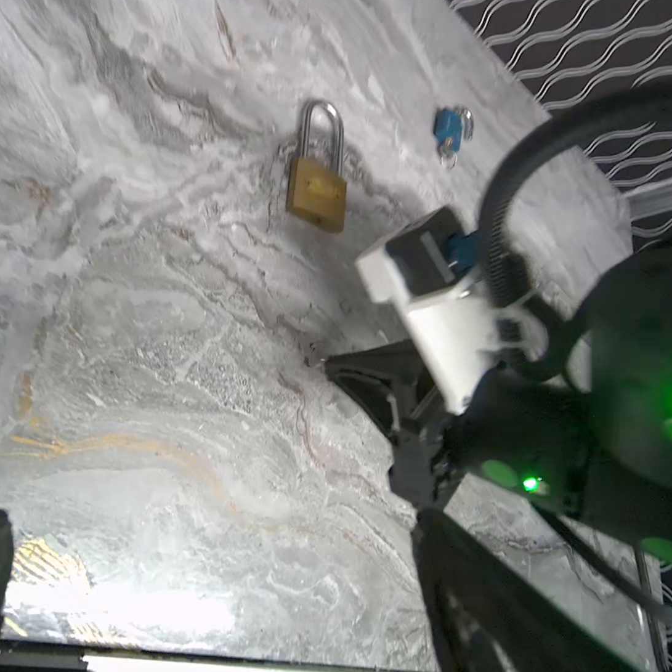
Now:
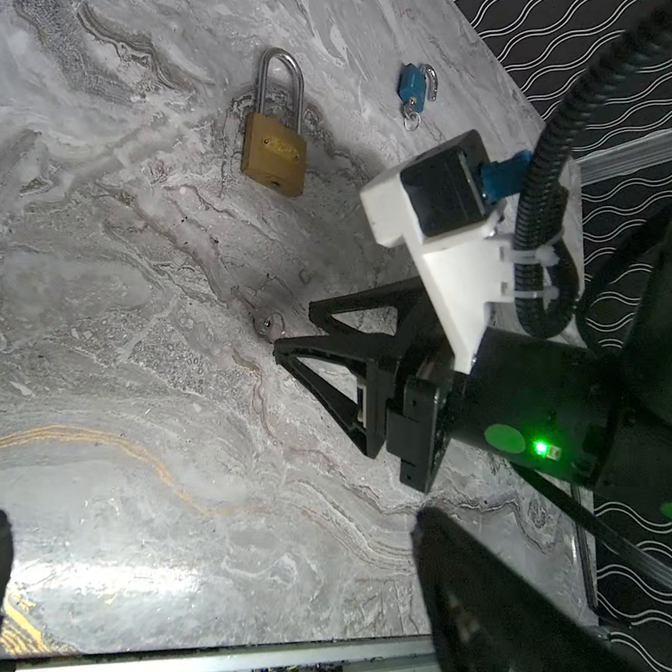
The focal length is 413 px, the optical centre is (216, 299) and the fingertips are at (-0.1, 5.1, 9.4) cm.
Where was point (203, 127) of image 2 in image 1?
[252, 170]
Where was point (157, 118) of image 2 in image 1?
[212, 164]
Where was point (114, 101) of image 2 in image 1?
[176, 150]
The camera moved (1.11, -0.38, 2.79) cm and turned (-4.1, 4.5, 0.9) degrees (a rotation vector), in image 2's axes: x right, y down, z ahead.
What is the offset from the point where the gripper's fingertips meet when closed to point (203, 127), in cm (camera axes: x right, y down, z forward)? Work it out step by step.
In image 1: (252, 170)
Lens distortion: small
Without the rotation = (252, 170) rotated by (4.1, -4.5, -0.9) degrees = (218, 137)
Parallax in x = 218 − 203 = 15 px
Pixels from centre = 218 − 216 = 2 px
Depth = (focal length × move right − pixels from centre × move ahead) / parallax = (413 × 1.11 − 2 × 2.79) / 15 = (458.43 − 5.58) / 15 = 452.85 / 15 = 30.2 cm
Right of the camera ≈ -0.9 cm
Down from the camera ≈ -11.7 cm
From the fingertips = (right, down, depth) − fingertips = (-0.9, -11.7, 30.2) − (-0.1, 5.1, 9.4) = (-0.8, -16.8, 20.8) cm
Would closing now pinch that exact spot? no
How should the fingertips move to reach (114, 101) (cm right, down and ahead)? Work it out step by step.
In image 1: (176, 150)
Lens distortion: small
Without the rotation = (176, 150) rotated by (4.1, -4.5, -0.9) degrees = (139, 115)
Parallax in x = 139 − 114 = 25 px
Pixels from centre = 139 − 216 = -77 px
Depth = (focal length × move right − pixels from centre × move ahead) / parallax = (413 × 1.11 − (-77) × 2.79) / 25 = (458.43 − (-214.83)) / 25 = 673.26 / 25 = 26.9 cm
Right of the camera ≈ -6.6 cm
Down from the camera ≈ -12.0 cm
From the fingertips = (right, down, depth) − fingertips = (-6.6, -12.0, 26.9) − (-0.1, 5.1, 9.4) = (-6.5, -17.1, 17.5) cm
Would closing now pinch that exact spot? no
